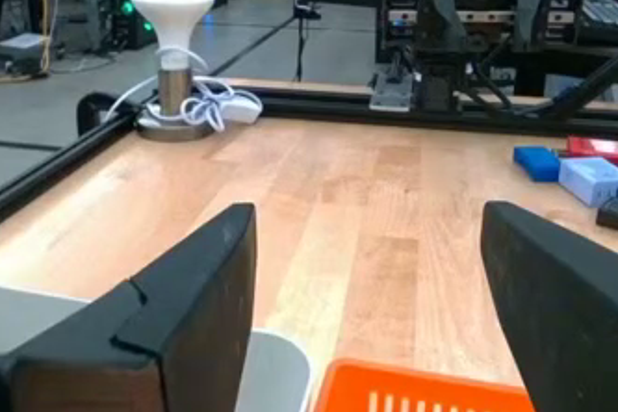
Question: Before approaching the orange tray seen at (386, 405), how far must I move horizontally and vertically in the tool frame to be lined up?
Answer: right: 2.2 centimetres; down: 14.8 centimetres

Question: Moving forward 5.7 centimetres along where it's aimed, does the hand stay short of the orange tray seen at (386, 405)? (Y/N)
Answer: Y

